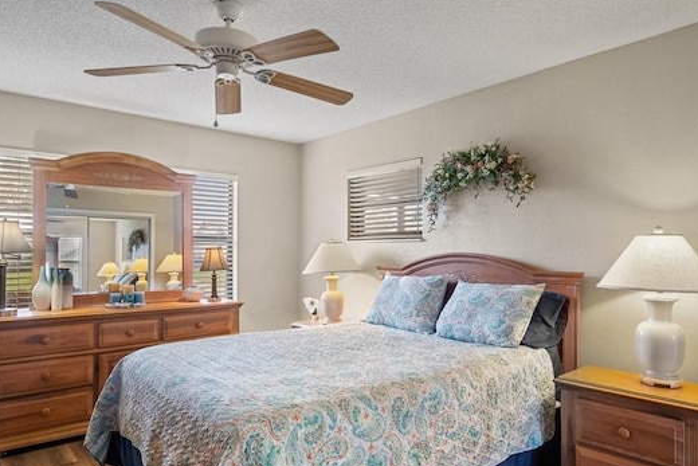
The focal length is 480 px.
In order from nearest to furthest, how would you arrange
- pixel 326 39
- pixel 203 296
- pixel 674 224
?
pixel 326 39
pixel 674 224
pixel 203 296

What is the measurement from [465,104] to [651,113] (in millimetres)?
1336

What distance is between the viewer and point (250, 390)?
195 cm

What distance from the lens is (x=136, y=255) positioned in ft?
13.8

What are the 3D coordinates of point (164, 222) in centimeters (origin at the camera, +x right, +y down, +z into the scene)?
(-166, -9, 439)

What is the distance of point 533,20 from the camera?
8.24 ft

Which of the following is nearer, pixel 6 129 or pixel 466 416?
pixel 466 416

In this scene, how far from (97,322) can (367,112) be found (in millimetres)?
2706

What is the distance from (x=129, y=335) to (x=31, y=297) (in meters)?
0.82

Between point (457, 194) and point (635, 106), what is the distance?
1.33 m

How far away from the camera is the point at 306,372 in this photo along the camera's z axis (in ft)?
7.31

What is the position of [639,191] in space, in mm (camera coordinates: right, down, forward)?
(1667, -238, 2731)

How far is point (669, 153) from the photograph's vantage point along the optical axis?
2620mm

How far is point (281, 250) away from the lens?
5.26 meters

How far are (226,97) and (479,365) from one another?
185 centimetres

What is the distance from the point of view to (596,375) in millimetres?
2507

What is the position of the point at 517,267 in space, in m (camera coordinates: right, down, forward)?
(1.14, 0.24, 3.23)

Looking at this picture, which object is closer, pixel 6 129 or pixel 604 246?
pixel 604 246

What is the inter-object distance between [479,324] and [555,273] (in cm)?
61

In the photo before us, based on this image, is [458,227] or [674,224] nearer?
[674,224]

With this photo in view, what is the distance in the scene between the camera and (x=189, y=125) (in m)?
4.63

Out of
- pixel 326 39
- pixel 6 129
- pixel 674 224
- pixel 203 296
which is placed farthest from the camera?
pixel 203 296

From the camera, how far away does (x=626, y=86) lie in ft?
9.20
